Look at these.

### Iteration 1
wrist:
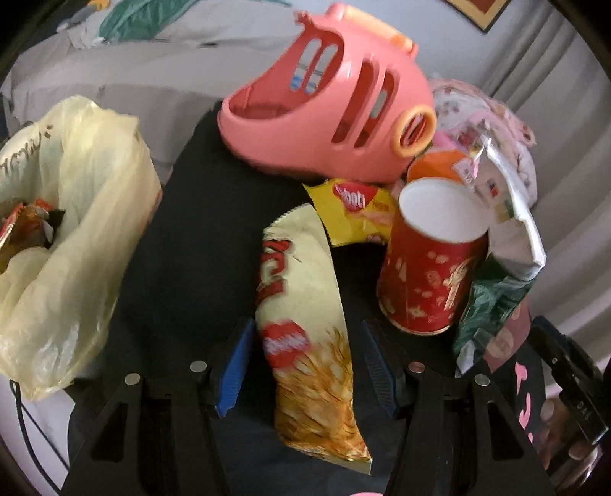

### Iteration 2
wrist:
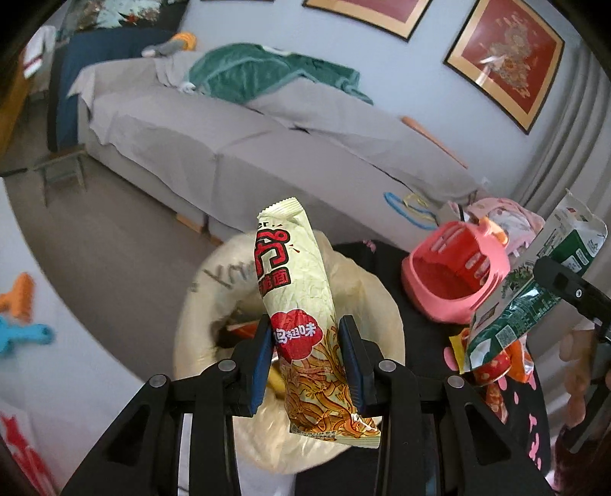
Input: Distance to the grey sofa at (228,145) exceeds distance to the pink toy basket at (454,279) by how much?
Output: approx. 24.8 cm
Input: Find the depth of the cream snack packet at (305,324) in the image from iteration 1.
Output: approx. 10.3 cm
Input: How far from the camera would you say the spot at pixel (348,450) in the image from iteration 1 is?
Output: approx. 7.5 cm
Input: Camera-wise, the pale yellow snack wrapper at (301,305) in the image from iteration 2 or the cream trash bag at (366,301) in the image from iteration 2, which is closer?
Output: the pale yellow snack wrapper
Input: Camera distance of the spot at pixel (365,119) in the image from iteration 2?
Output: approx. 99.7 cm
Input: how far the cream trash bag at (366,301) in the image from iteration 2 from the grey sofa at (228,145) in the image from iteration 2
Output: approx. 67.6 cm
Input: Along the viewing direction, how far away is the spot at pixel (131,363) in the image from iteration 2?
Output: approx. 49.5 cm
